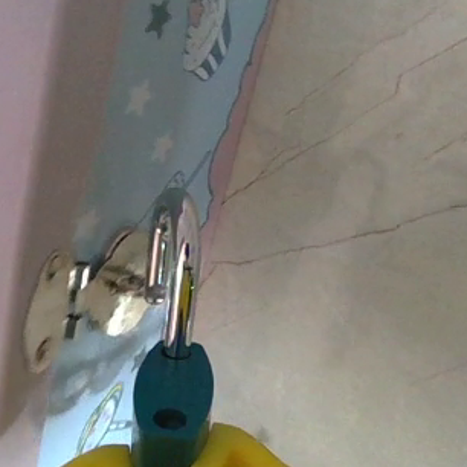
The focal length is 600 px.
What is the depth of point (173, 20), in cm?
9.8
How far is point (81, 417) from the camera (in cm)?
12.2
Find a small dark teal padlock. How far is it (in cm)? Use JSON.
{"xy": [174, 383], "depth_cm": 8.4}
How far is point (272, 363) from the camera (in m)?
0.154
